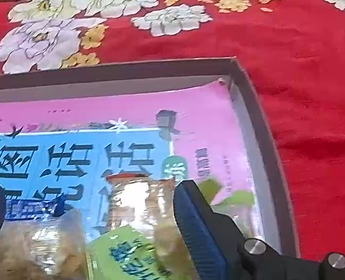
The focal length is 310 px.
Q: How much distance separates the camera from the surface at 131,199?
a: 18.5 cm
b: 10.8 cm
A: a
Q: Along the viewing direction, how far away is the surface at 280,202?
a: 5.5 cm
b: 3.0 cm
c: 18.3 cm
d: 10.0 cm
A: c
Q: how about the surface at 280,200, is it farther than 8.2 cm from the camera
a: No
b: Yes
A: b
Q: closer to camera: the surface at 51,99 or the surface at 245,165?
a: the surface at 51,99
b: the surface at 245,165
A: b
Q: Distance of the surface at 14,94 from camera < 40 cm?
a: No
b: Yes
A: b
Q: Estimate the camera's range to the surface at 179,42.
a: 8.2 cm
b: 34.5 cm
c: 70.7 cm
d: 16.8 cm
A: b
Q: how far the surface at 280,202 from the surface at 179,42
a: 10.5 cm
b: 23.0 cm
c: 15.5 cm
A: b
